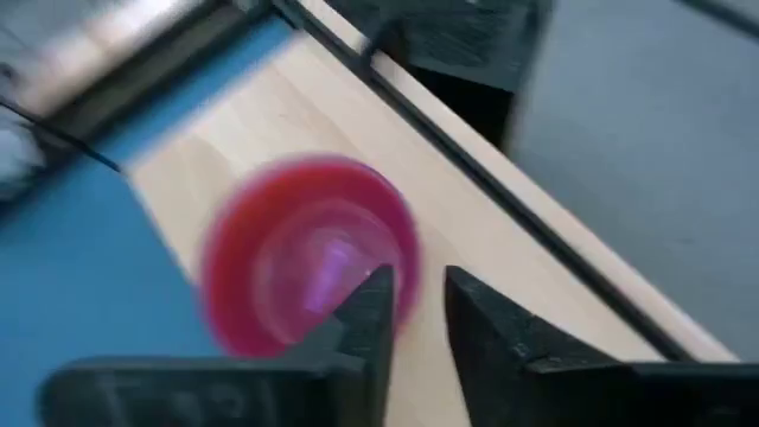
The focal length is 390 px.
Question: Along the approach vector, what's the offset from the TCP to the red bowl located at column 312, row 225?
a: 27 cm
b: 13 cm
c: 3 cm
d: 6 cm
Answer: b

Question: For this frame, decide whether the end effector is aligned with the red bowl to within 3 cm.
a: Yes
b: No
Answer: b

